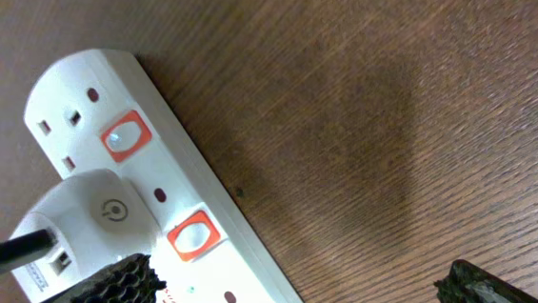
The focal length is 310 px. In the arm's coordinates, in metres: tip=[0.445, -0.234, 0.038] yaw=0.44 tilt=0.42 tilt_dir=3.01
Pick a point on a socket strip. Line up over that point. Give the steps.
Socket strip: at (102, 122)
Where the gripper would land: (338, 217)
Error right in the image: about -0.108 m
Error up in the image: about 0.040 m
Image right, in the arm's axes = (cos(yaw), sin(yaw)) = (cos(0.44), sin(0.44)) = (0.905, 0.426)
Image up, in the arm's axes = (-sin(yaw), cos(yaw)) = (-0.426, 0.905)
Move = error right * image right + error up * image up = -0.108 * (0.905, 0.426) + 0.040 * (-0.426, 0.905) = (-0.115, -0.010) m
Goal = tip + move = (0.445, -0.234) + (-0.115, -0.010) = (0.330, -0.244) m
Distance to move = sqrt((-0.115)^2 + (-0.010)^2) = 0.115 m
Already lined up (within 0.02 m)? 0.115 >= 0.02, so no
